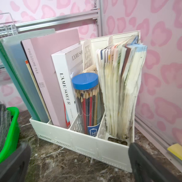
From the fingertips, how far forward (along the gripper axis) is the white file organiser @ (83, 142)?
Close to 129 mm.

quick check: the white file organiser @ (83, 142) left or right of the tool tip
My answer: right.

